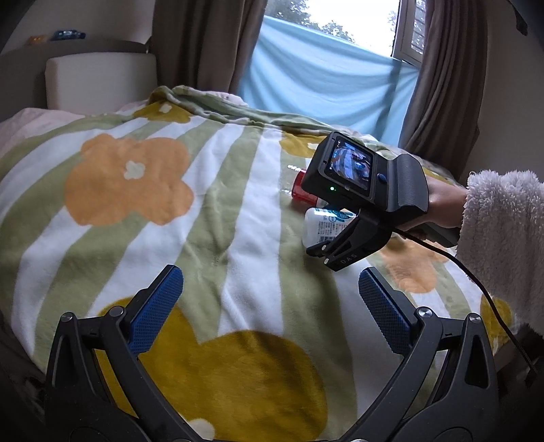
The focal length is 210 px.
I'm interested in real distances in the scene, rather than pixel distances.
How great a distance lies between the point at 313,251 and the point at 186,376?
0.22 meters

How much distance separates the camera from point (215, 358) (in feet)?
0.50

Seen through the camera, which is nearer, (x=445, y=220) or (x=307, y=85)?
(x=445, y=220)

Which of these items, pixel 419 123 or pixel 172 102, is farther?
pixel 419 123

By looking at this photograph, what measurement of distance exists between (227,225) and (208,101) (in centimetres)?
60.2

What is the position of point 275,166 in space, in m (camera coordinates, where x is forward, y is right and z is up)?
(0.506, 0.010, 0.105)

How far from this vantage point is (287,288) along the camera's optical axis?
0.24 m

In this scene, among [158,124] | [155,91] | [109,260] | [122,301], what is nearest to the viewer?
[122,301]

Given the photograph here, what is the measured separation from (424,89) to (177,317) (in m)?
1.46

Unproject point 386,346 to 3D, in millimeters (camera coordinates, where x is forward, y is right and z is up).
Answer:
(178, 133, -160)

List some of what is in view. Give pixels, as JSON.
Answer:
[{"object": "fluffy white sleeve", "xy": [503, 245]}]

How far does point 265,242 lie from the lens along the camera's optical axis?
299 mm

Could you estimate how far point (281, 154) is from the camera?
1.862 ft

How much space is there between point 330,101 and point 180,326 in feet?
4.20

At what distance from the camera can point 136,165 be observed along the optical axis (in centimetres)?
32.8

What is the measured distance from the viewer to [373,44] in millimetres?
882

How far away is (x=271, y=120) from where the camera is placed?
74.4 centimetres

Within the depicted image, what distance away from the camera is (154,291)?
0.259 feet
